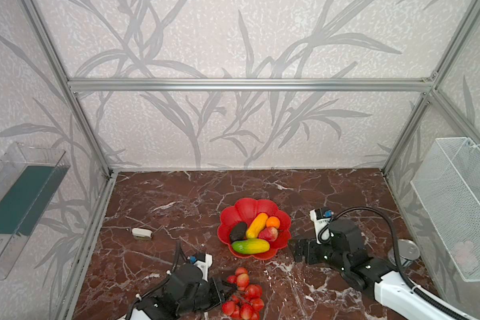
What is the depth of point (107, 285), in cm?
92.5
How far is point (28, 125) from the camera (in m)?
0.814
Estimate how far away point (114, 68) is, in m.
0.938
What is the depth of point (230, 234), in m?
0.983
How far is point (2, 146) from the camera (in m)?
0.726
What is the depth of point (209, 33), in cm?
86.4
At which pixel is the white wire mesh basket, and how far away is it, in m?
(479, 234), 0.792 m
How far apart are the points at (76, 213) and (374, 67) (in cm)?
113.3
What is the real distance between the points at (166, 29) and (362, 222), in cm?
91.4
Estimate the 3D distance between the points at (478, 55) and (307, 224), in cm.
69.5
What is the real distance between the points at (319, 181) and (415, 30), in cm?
57.8
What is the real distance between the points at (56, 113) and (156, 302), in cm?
70.5
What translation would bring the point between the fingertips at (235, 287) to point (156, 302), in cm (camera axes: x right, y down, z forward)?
-17.3, -2.1, -17.3
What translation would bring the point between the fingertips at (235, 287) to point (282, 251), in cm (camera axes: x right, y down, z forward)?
16.2, -6.4, 18.0
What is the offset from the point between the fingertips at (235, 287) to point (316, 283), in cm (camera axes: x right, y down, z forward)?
25.6, 2.5, 11.1
